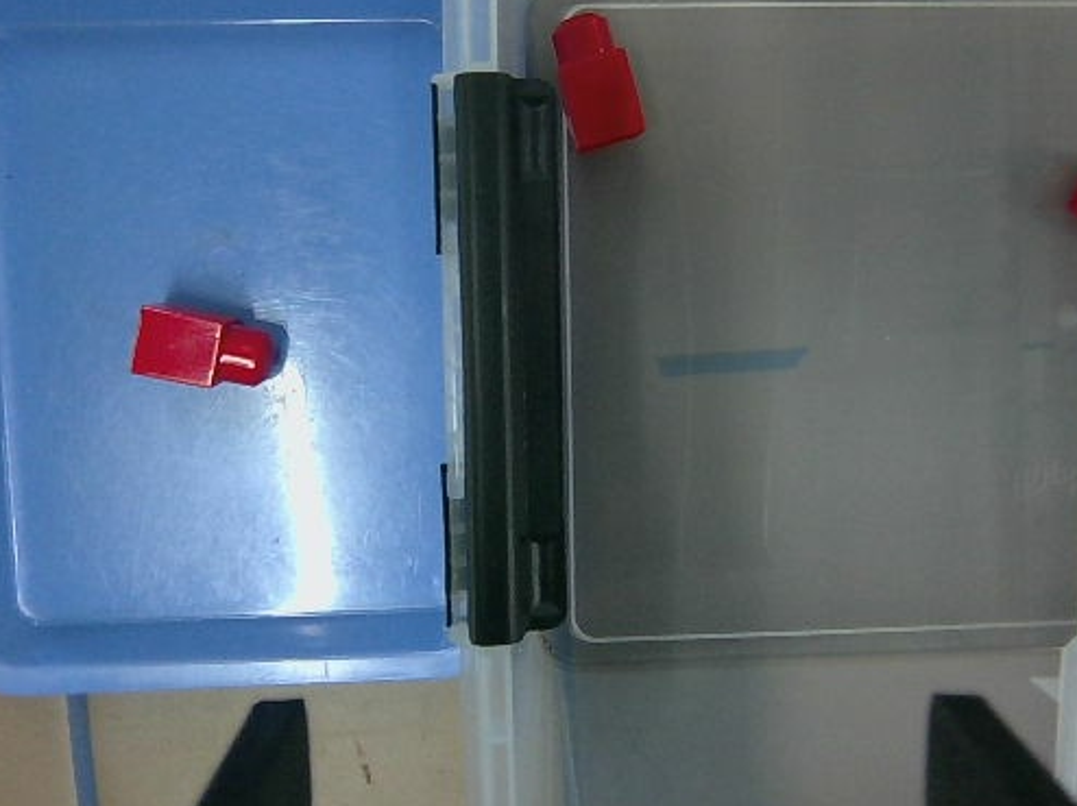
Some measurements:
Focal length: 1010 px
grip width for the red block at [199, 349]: 0.031 meters.
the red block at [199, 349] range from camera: 0.451 meters.
